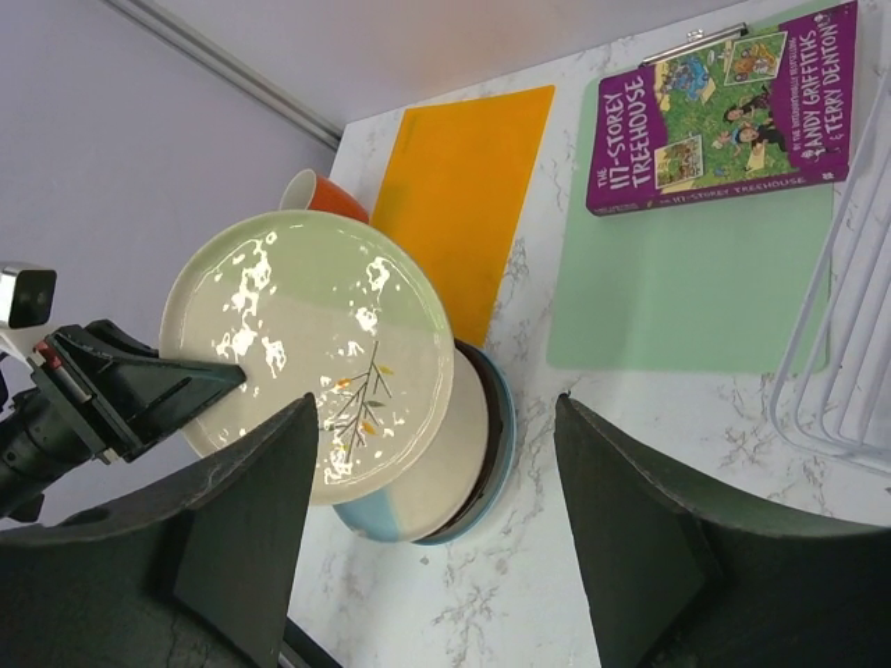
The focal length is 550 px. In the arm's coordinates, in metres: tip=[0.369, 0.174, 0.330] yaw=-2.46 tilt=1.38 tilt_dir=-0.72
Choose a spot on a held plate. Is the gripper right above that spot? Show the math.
Held plate: at (308, 350)
Where the gripper would land: (746, 517)
Gap right in the image ~ -0.212 m
Gap up in the image ~ 0.114 m
Image right, in the arm's axes = (cos(yaw), sin(yaw)) = (cos(-2.46), sin(-2.46)) = (-0.777, -0.630)
Image up, in the arm's axes = (-sin(yaw), cos(yaw)) = (0.630, -0.777)
Move = gap right * image right + gap up * image up = -0.212 * (-0.777, -0.630) + 0.114 * (0.630, -0.777) = (0.237, 0.045) m
New position = tip + move = (0.369, 0.174) + (0.237, 0.045) = (0.606, 0.219) m
Length of the move = sqrt(0.237**2 + 0.045**2) = 0.241 m
Lined up (within 0.02 m)? 0.241 >= 0.02, so no
